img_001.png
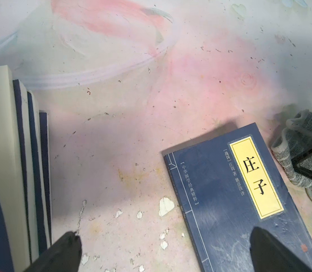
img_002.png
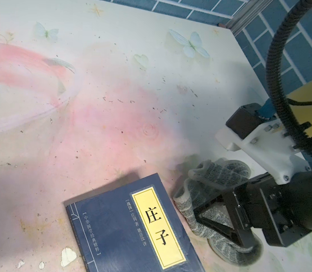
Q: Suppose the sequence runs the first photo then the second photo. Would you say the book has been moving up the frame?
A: No.
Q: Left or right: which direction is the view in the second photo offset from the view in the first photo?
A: Right.
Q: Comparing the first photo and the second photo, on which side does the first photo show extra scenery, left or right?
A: Left.
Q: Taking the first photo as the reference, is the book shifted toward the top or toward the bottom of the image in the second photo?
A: Toward the bottom.
